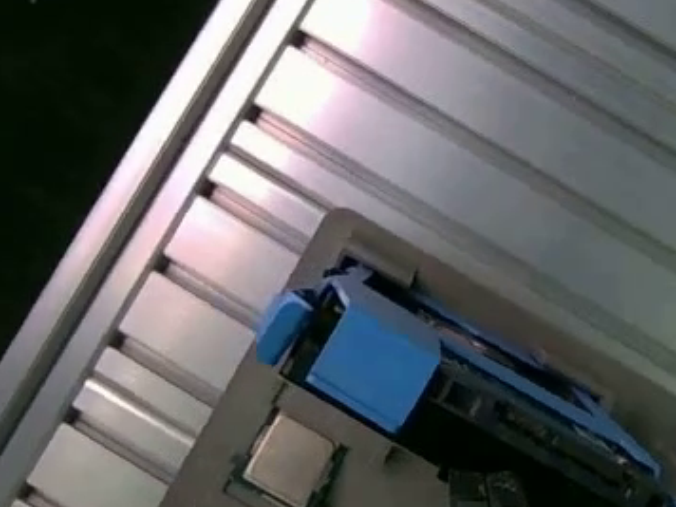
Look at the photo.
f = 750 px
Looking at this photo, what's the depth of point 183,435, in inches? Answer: Its depth is about 13.9 in.
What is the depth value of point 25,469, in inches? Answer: Close to 14.3 in.
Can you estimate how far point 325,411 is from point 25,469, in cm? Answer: About 14.1 cm apart.
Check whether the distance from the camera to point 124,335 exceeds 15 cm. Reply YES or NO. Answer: YES
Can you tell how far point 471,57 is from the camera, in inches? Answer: I'd estimate 12.9 in.
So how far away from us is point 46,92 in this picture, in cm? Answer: It's about 117.9 cm away.
